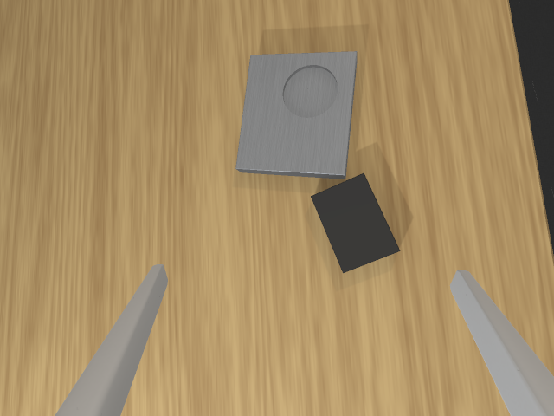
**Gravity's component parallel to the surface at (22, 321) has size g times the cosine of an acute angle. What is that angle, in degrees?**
Around 90°

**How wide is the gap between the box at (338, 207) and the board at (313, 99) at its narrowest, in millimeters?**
Around 4 mm

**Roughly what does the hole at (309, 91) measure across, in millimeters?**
Around 46 mm

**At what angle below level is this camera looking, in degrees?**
Around 74°

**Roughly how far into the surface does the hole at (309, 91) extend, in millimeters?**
Around 4 mm

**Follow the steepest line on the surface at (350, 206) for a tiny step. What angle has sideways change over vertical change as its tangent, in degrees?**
Around 90°

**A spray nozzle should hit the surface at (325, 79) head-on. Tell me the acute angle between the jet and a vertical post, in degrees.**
Around 0°

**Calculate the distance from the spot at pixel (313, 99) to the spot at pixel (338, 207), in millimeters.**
Around 94 mm

